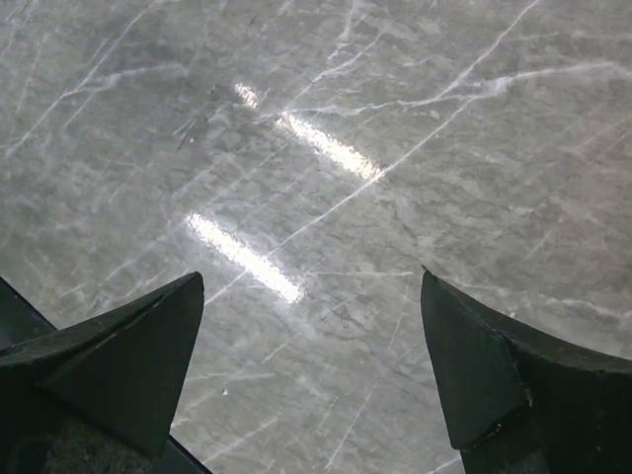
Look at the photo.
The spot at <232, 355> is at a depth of 37 centimeters.
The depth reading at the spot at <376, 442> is 33 centimeters.
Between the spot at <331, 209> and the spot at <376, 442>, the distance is 20 centimeters.
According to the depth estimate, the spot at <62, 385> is 7 centimeters from the camera.
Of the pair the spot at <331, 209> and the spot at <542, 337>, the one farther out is the spot at <331, 209>.
